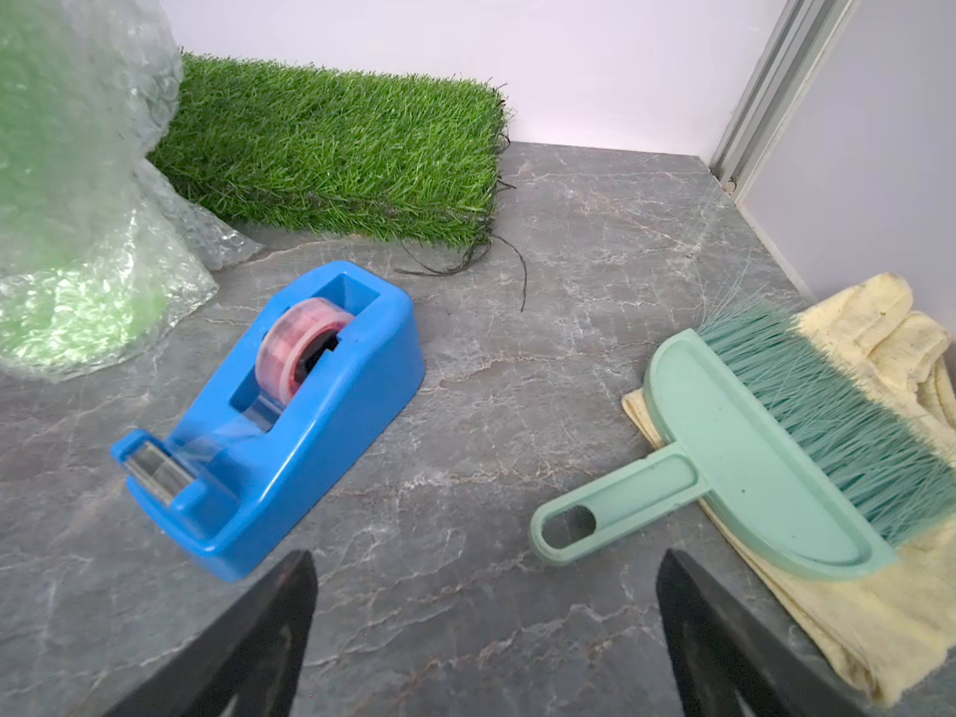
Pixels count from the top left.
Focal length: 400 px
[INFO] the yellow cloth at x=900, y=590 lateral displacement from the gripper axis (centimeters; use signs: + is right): 15.6
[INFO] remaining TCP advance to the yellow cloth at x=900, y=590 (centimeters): 3.6
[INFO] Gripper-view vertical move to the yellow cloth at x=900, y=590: down
